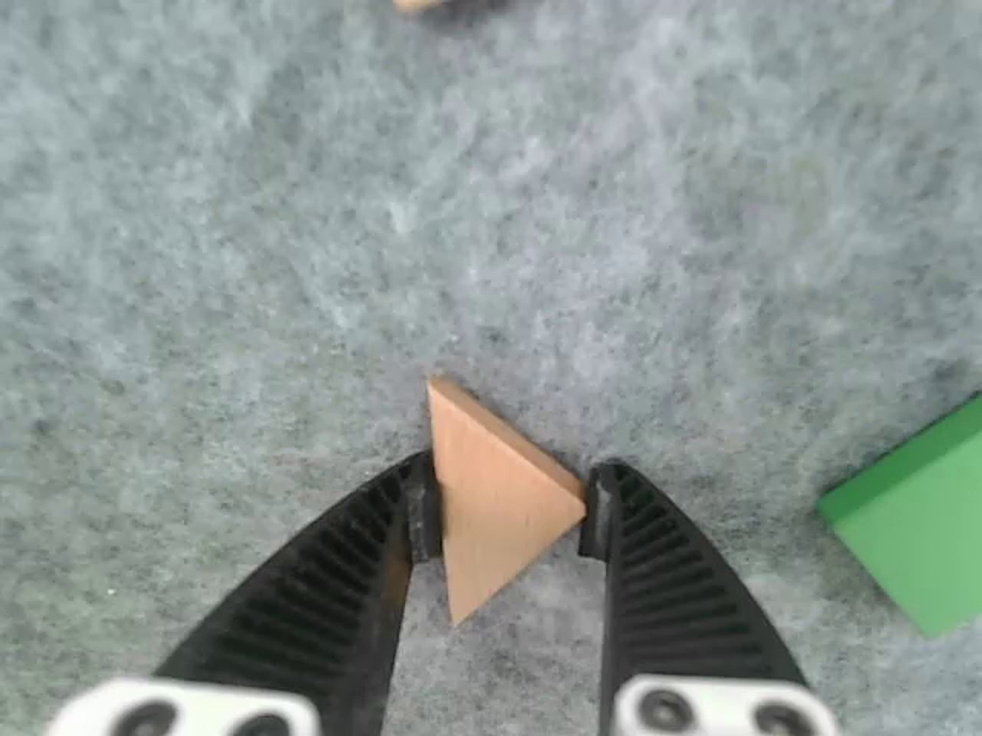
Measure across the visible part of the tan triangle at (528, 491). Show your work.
Physical span ≈ 2.4 cm
Edge pixels: (440, 501), (583, 485)
Apparent span = √((583 − 440)² + (501 − 485)²) = 144 px
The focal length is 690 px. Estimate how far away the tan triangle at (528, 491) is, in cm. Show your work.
Distance = focal length × physical span ÷ apparent span = 690 × 2.4 ÷ 144 = 11.5 cm
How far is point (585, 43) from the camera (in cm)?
9.1
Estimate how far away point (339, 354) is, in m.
0.112
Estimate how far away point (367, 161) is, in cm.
9.9
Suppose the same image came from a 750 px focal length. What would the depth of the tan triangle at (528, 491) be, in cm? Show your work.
Distance = focal length × physical span ÷ apparent span = 750 × 2.4 ÷ 144 = 12.5 cm
